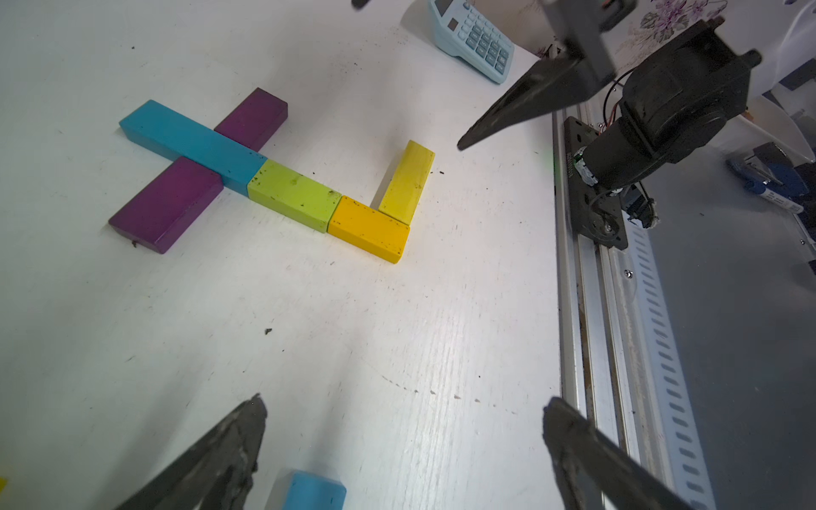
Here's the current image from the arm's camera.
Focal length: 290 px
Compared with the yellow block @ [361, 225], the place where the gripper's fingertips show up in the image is lower.
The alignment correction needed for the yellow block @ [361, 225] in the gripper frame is 0.032 m to the left and 0.006 m up.
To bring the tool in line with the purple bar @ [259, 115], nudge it left.
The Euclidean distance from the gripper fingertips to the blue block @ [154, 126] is 0.242 m.
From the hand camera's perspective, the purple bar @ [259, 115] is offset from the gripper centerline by 0.075 m up.
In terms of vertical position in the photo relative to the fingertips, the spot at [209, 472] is further down.
